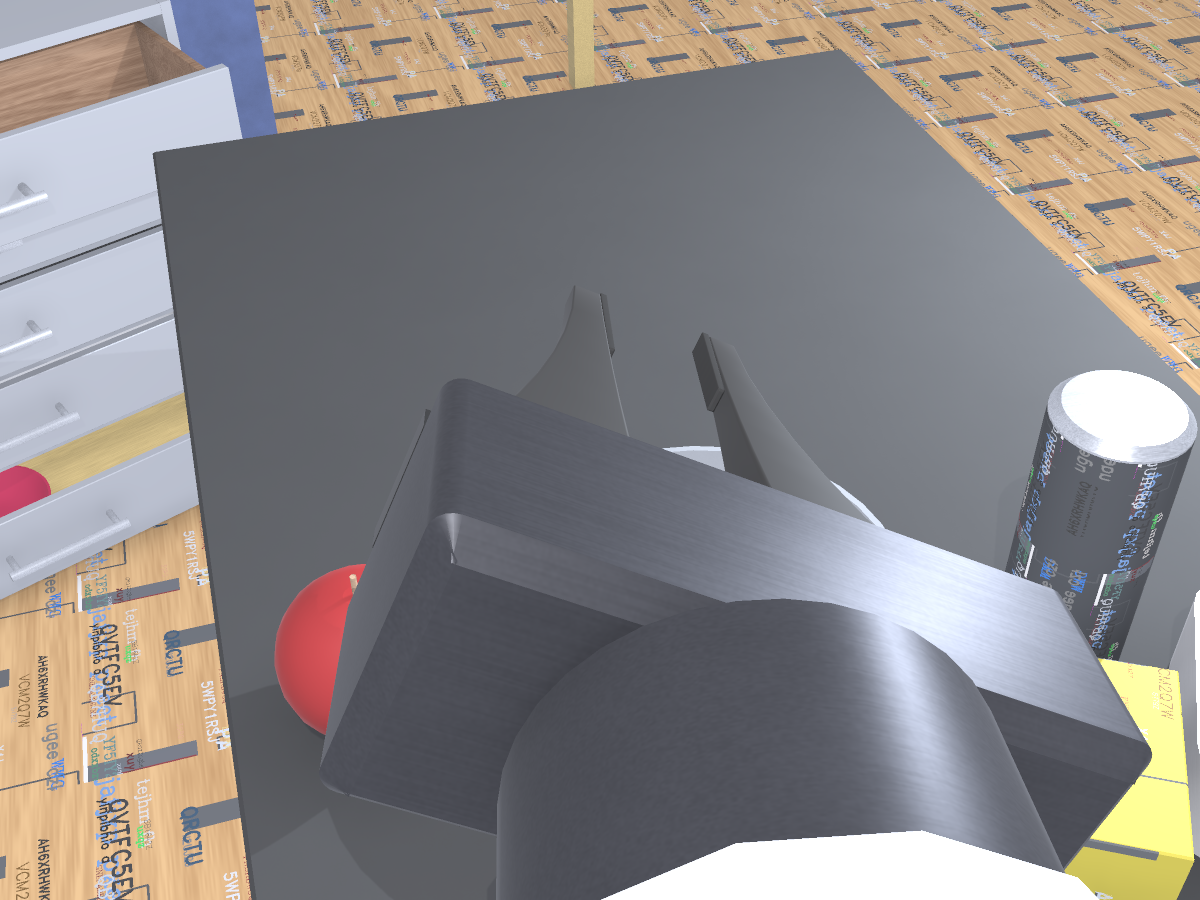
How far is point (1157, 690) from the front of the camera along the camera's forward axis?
0.521 metres

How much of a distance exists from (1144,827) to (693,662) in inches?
15.35

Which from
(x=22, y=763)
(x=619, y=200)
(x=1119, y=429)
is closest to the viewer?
(x=1119, y=429)

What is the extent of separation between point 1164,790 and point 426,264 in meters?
0.515

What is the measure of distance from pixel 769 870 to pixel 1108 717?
3.20 inches

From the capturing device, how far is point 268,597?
62.7cm

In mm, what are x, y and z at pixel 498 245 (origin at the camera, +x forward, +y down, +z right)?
(850, -125, -62)

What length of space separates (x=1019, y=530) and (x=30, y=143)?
1.017m

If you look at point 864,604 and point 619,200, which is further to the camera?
point 619,200

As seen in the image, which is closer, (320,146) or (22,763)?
(320,146)

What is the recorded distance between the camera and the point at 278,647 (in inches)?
21.30

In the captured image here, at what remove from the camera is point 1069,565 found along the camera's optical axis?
532mm

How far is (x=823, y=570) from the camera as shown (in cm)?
17.8

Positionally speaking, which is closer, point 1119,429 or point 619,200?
point 1119,429

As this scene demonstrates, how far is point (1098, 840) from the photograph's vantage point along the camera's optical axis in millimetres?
473

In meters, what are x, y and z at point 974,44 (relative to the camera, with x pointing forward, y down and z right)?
(2.666, -0.777, 0.718)

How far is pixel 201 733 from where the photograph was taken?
4.701 feet

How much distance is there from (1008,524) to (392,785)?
537 mm

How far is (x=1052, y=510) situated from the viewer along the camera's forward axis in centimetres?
52.5

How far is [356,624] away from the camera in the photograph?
0.600 feet

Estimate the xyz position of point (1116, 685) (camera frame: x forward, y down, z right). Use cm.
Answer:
(52.3, 8.9, 19.4)

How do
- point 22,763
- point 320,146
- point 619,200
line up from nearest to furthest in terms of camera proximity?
point 619,200, point 320,146, point 22,763

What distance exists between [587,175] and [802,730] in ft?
2.650
